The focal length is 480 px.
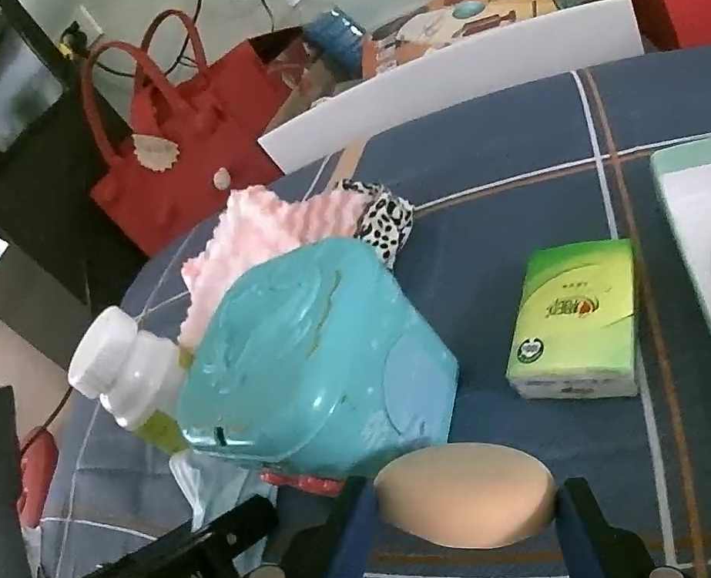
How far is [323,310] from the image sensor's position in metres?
0.14

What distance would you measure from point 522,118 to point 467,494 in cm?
29.3

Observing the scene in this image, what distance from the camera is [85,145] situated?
669 millimetres

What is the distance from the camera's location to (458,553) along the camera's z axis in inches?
5.91

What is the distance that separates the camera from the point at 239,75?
0.53m

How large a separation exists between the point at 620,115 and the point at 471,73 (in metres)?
0.18

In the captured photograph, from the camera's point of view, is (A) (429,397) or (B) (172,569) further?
(A) (429,397)

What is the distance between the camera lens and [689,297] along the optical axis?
0.16 metres

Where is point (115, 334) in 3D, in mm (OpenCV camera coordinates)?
(-129, 18, 229)

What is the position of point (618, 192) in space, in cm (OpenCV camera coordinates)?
(13.3, -5.5, 21.7)

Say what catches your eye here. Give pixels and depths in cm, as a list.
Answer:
- green tissue pack (576, 321): 15.8 cm
- tan sponge puff (464, 506): 9.6 cm

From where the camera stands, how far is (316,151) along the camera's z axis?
1.665 ft

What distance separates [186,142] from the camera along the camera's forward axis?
555 millimetres

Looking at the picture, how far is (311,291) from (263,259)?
0.424 ft

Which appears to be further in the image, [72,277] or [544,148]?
[72,277]

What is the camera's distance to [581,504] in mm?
86

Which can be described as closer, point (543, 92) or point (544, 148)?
point (544, 148)

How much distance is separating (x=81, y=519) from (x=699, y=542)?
16.57 inches
